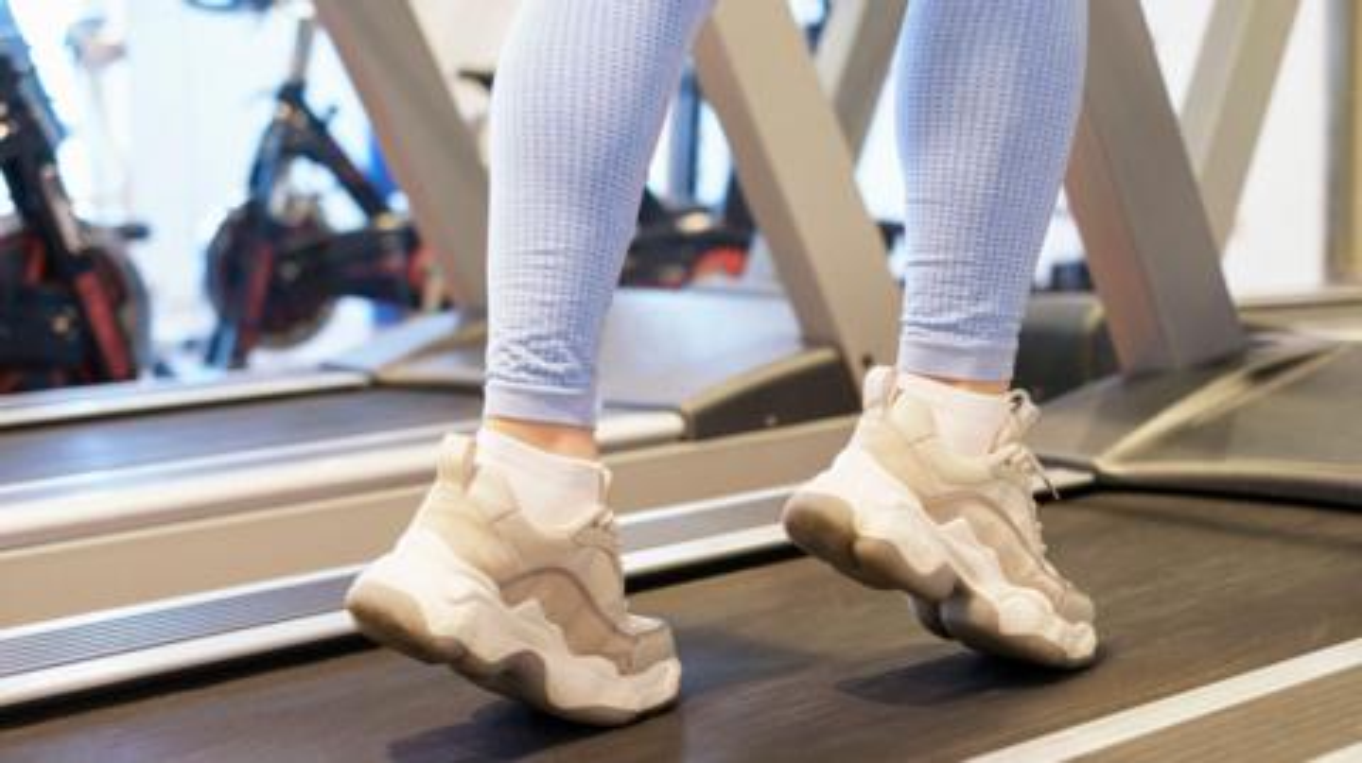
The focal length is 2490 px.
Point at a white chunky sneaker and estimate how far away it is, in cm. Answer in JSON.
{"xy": [517, 602], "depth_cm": 183.2}
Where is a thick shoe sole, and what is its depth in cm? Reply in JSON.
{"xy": [509, 653], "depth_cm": 181.7}
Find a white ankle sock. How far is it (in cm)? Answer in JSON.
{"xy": [543, 480], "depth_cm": 182.8}
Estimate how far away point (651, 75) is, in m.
1.796
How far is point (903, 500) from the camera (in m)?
1.922
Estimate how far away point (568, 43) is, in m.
1.787
